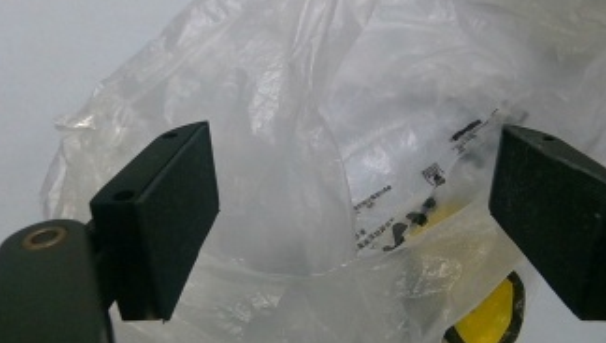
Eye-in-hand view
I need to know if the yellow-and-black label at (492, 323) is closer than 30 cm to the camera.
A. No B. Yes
B
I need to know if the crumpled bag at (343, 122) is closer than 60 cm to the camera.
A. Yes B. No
A
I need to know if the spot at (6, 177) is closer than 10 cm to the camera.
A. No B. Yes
A
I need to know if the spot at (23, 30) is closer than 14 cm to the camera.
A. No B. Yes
A
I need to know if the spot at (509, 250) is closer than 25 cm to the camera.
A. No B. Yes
B
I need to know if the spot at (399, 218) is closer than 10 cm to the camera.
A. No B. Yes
A
